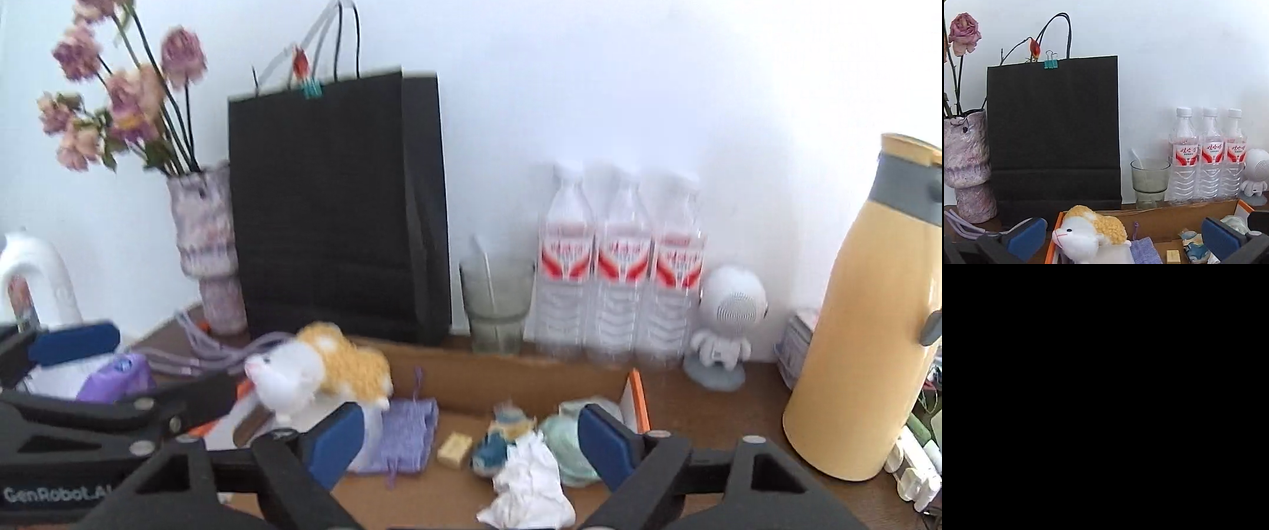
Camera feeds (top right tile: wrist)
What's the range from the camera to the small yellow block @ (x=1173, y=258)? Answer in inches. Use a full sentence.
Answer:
The depth of the small yellow block @ (x=1173, y=258) is 12.9 inches.
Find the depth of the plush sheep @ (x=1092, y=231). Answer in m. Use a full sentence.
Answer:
The depth of the plush sheep @ (x=1092, y=231) is 0.296 meters.
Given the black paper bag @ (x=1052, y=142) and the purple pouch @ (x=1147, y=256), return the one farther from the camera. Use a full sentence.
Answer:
Checking the black paper bag @ (x=1052, y=142) against the purple pouch @ (x=1147, y=256), the farther from the camera turns out to be the black paper bag.
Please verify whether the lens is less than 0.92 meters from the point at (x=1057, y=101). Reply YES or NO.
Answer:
YES
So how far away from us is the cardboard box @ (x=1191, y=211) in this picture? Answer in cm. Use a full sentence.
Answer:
Along the camera's viewing axis, the cardboard box @ (x=1191, y=211) is 38.6 centimeters out.
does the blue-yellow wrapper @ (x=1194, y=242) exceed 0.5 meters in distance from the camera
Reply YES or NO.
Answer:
NO
